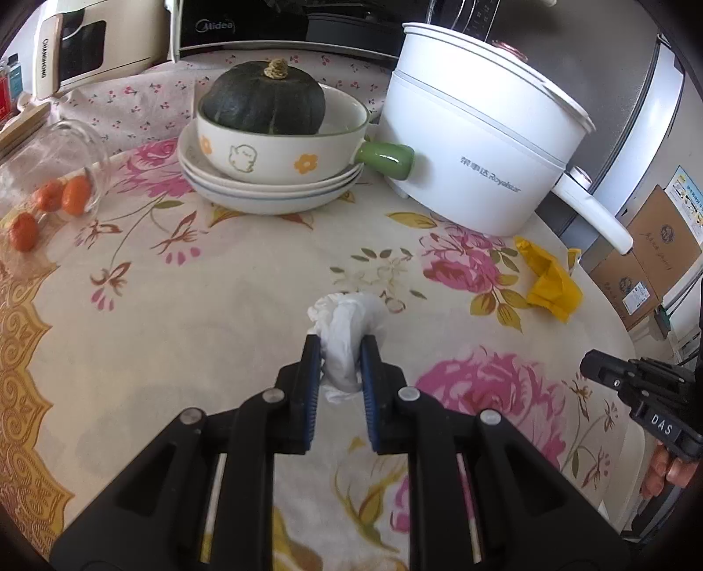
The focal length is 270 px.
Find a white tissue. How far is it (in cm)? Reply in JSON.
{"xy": [342, 318], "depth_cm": 11.0}
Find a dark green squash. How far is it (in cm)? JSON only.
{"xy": [274, 98], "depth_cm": 15.3}
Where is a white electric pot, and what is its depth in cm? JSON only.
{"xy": [494, 135], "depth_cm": 16.7}
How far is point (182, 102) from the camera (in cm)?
23.7
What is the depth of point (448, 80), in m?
0.161
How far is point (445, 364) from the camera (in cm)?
16.2
